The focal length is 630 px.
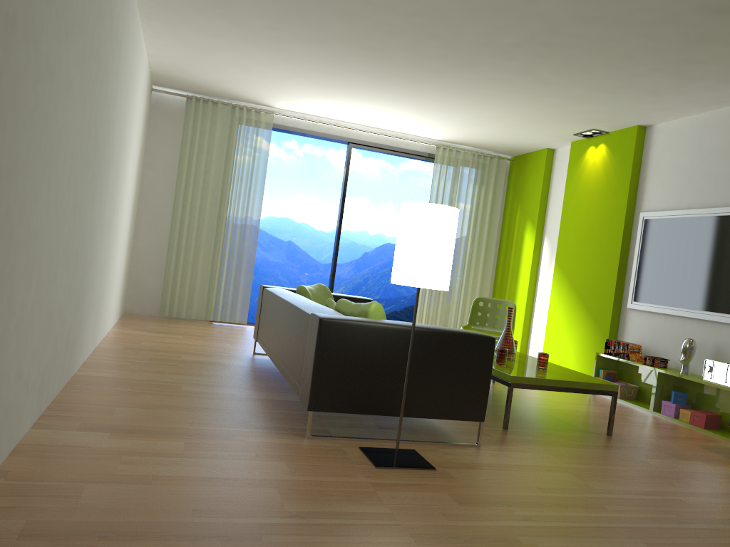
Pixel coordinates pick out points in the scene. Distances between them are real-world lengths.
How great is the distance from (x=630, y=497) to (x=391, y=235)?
37.8 feet

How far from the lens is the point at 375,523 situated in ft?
7.45

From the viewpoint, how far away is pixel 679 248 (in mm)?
5574

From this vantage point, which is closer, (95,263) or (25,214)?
(25,214)

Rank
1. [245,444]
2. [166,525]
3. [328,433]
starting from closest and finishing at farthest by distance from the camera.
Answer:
1. [166,525]
2. [245,444]
3. [328,433]

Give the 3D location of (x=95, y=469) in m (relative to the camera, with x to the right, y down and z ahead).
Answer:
(-1.04, 0.76, 2.43)

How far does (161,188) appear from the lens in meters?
7.36

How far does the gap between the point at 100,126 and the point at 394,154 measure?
16.0 ft

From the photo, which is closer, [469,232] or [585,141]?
[585,141]

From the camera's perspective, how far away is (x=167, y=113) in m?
7.34

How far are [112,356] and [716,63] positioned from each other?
4.80 meters

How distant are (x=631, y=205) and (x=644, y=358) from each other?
5.21ft

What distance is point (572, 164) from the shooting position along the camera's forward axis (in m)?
7.19

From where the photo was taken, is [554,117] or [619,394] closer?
[619,394]

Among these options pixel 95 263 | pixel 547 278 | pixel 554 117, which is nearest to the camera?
pixel 95 263

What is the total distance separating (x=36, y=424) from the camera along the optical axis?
2874mm

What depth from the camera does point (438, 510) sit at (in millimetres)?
2483

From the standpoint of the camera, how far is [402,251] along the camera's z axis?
2979 millimetres

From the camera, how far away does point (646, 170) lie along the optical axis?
616 cm

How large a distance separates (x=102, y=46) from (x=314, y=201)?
1073cm

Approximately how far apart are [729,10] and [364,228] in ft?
35.8

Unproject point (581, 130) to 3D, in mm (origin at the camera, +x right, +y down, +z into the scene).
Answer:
(2294, -1516, 6704)

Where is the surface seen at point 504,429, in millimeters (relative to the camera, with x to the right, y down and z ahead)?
(882, 986, 4002)
